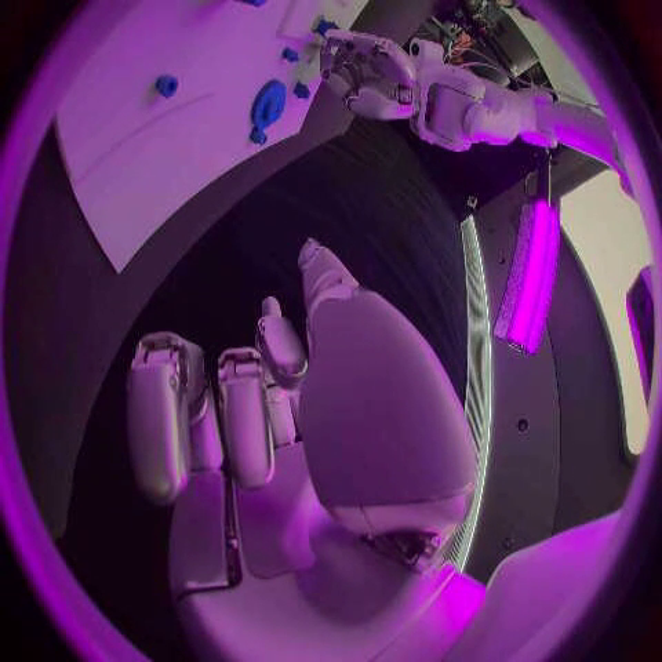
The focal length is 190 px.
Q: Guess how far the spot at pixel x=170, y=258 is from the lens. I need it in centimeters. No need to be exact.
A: 22
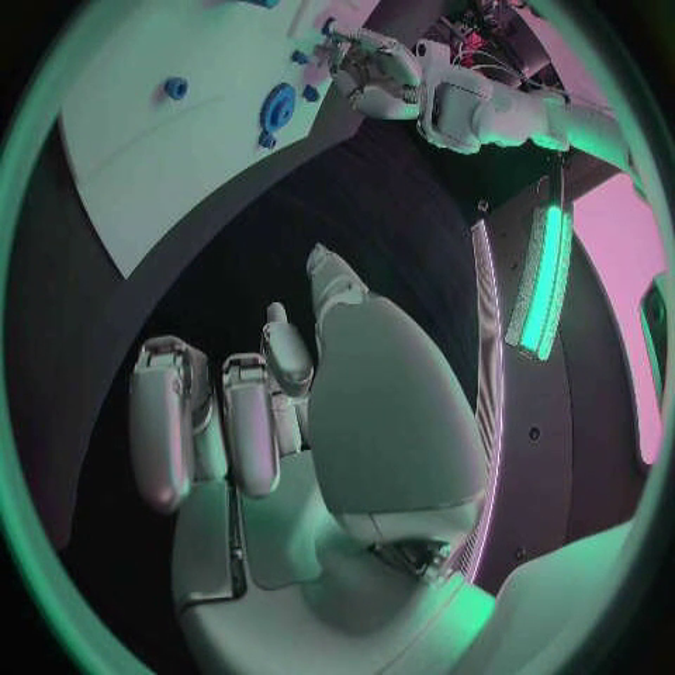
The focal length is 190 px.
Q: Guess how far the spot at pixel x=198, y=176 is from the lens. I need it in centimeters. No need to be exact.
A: 16
